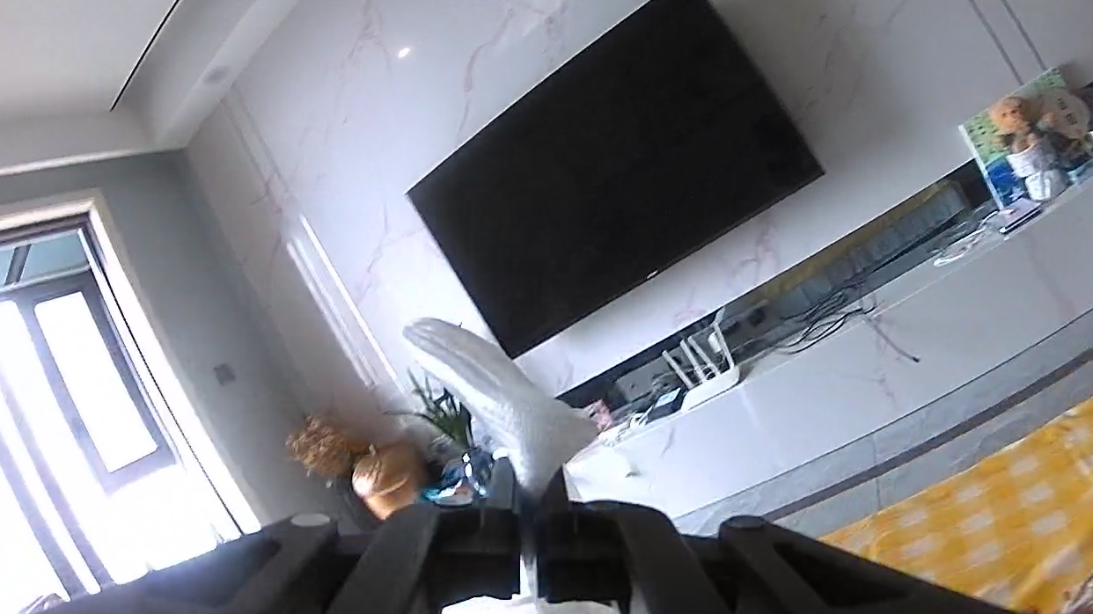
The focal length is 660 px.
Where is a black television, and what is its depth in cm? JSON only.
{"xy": [655, 142], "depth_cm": 179.4}
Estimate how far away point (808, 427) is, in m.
1.661
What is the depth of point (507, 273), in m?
2.099
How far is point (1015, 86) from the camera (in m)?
1.395
